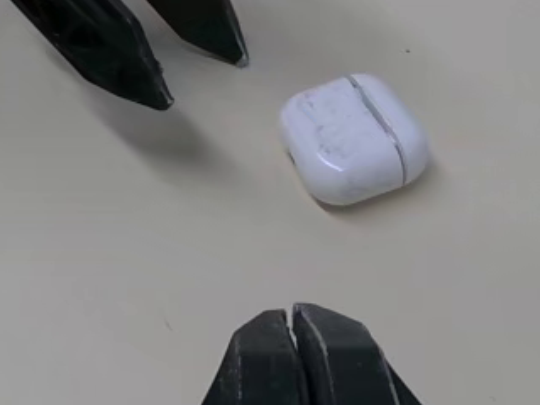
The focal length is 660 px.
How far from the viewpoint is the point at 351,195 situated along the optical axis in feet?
0.76

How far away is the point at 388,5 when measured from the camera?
31.9 centimetres

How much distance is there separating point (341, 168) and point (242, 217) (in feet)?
0.12

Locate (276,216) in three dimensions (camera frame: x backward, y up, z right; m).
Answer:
(-0.235, -0.005, 0.002)

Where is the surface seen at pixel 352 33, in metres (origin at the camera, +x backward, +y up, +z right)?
(-0.305, 0.075, 0.037)

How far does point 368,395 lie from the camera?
0.07 m

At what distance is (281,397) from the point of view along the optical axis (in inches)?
2.71

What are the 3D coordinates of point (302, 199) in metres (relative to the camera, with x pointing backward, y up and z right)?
(-0.240, 0.001, 0.011)

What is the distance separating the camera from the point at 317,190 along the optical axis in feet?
0.77

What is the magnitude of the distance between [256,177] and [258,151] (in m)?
0.01

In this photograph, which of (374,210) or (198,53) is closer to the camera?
(374,210)

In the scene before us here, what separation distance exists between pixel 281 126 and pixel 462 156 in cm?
6.7

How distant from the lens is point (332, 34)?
30.5 cm

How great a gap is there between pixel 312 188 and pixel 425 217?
0.04 m

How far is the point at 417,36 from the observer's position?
30.0cm

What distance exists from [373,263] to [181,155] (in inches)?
3.45

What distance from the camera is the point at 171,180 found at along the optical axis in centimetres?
25.0

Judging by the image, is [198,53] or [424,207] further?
[198,53]

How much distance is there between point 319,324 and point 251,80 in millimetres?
214

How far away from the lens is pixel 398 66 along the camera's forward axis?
286 mm
